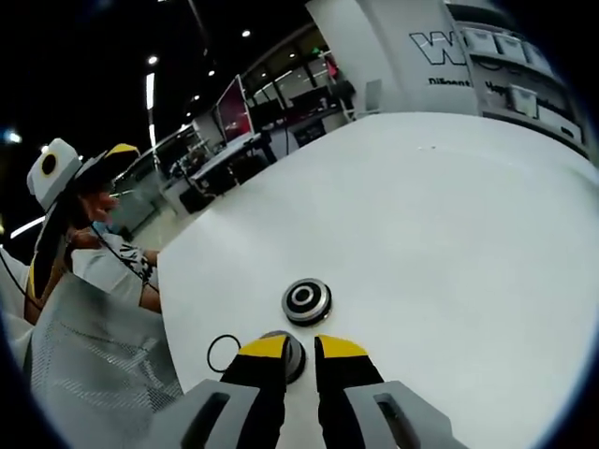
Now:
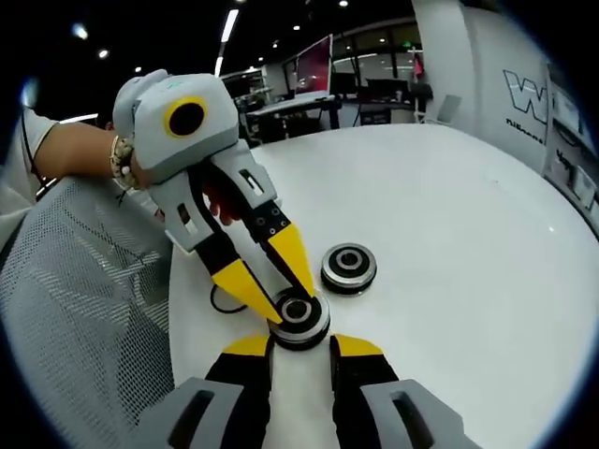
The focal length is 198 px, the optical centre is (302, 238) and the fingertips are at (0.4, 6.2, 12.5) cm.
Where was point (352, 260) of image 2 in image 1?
[305, 295]
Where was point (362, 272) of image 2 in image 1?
[317, 301]
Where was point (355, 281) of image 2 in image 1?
[313, 311]
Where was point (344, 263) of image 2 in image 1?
[300, 300]
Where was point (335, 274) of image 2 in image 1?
[295, 313]
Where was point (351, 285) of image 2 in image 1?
[311, 316]
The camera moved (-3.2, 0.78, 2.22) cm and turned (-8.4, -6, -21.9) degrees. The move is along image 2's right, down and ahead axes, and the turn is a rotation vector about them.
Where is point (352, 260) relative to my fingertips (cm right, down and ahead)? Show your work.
Match in image 1: (305, 295)
Lens distortion: small
Corrected for the turn = (305, 295) rotated by (8.4, 6, 21.9) degrees = (309, 266)
Shift in x = 309 - 352 = -43 px
Pixels from centre = 309 - 302 = 7 px
Depth = (focal length * move right - pixels from centre * move ahead) / shift = (198 * (-3.2) - 7 * 2.22) / (-43) = (-633.6 - 15.54) / (-43) = -649.14 / (-43) = 15.1 cm
Right of the camera = (x - centre x) * depth / focal length = (352 - 302) * 15.1 / 198 = 3.8 cm
Down from the camera = (y - centre y) * depth / focal length = (260 - 238) * 15.1 / 198 = 1.7 cm
Offset = (right, down, depth) - fingertips = (3.8, 1.7, 15.1) - (0.4, 6.2, 12.5) = (3.4, -4.5, 2.6) cm
Would the fingertips close on that exact spot? no
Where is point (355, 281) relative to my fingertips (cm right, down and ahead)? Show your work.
Match in image 1: (313, 311)
Lens distortion: too large to triangulate
Depth by eye ~ 13.4 cm
Right of the camera = (x - centre x) * depth / focal length = (355 - 302) * 13.4 / 198 = 3.6 cm
Down from the camera = (y - centre y) * depth / focal length = (281 - 238) * 13.4 / 198 = 2.9 cm
Offset = (right, down, depth) - fingertips = (3.6, 2.9, 13.4) - (0.4, 6.2, 12.5) = (3.2, -3.3, 0.9) cm
Would the fingertips close on that exact spot? no
